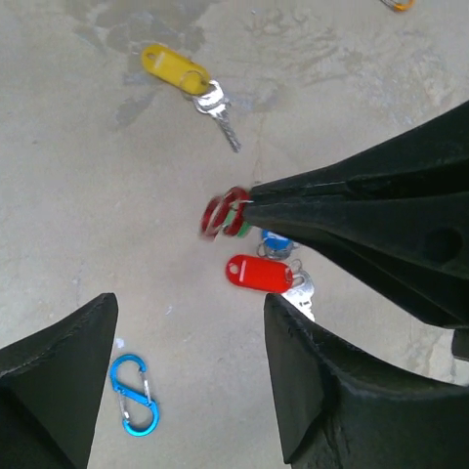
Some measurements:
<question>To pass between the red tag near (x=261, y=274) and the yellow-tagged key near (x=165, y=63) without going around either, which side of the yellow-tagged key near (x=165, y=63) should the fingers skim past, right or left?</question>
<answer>right</answer>
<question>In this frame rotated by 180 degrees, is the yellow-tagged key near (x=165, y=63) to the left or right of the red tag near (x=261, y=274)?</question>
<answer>right</answer>
